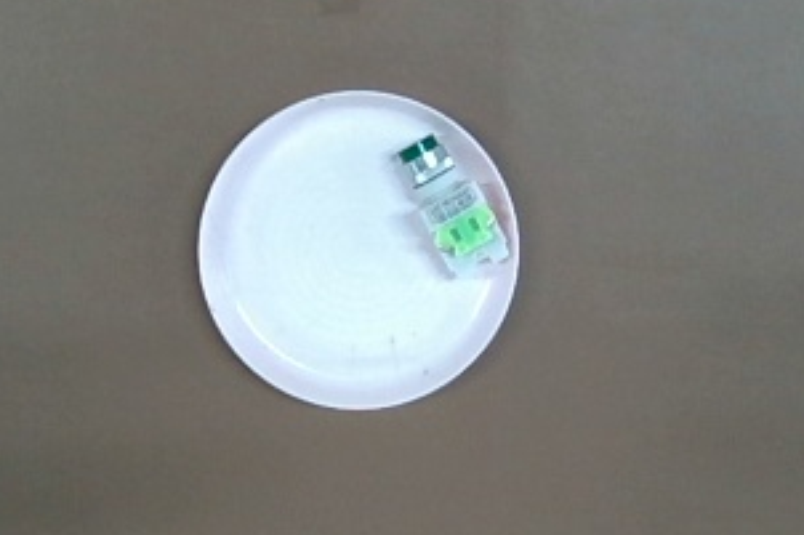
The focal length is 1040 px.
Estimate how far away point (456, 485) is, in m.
0.63
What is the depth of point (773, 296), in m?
0.62
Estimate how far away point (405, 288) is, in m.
0.61
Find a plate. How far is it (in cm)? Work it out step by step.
Pixel: (334, 296)
Opposite edges: (358, 91), (358, 408)
Span in the image = 408 − 91 = 317 px
True span ≈ 18.6 cm
Distance from the camera = focal length × true span / span in the image = 1040 × 18.6 / 317 = 61.0 cm
